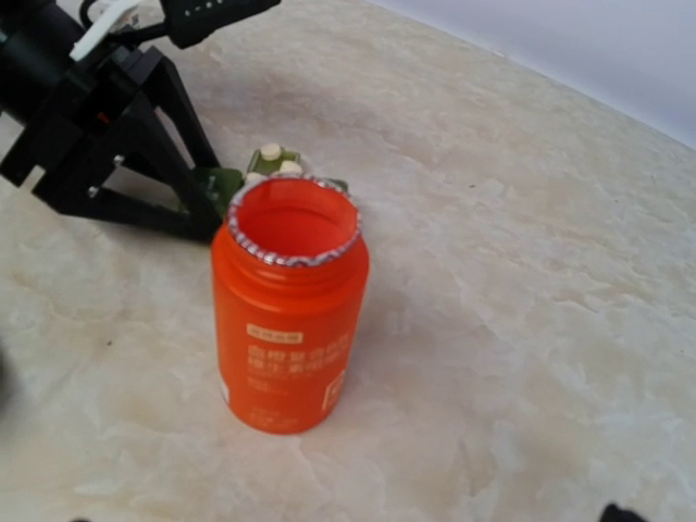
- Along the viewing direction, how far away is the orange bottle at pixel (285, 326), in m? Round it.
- 0.17 metres
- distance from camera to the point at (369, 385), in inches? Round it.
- 10 inches
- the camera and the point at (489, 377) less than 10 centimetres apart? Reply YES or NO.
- NO
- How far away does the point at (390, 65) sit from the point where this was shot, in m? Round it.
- 0.46 metres
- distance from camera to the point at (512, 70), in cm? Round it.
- 49 centimetres
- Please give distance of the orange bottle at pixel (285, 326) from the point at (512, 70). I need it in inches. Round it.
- 17 inches
